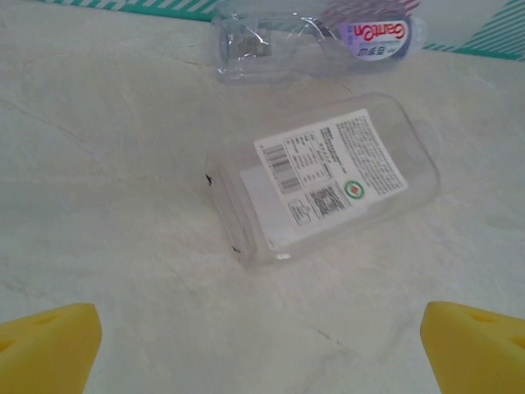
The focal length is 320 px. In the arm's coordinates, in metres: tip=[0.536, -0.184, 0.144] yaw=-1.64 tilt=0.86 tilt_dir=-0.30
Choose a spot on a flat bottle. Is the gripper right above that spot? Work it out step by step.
Flat bottle: at (321, 185)
Spot straight below the gripper: (211, 322)
Gap right in the image ≈ 0.055 m
Gap up in the image ≈ 0.075 m
Image right, in the arm's axes = (cos(yaw), sin(yaw)) = (cos(-1.64), sin(-1.64)) = (-0.069, -0.998)
Image up, in the arm's axes = (-sin(yaw), cos(yaw)) = (0.998, -0.069)
Move = gap right × image right + gap up × image up = 0.055 × (-0.069, -0.998) + 0.075 × (0.998, -0.069) = (0.071, -0.060) m
Goal = tip + move = (0.536, -0.184) + (0.071, -0.060) = (0.607, -0.244) m
Length of the move = √(0.071² + (-0.060)²) = 0.093 m
Lined up (within 0.02 m)? 0.093 ≥ 0.02, so no
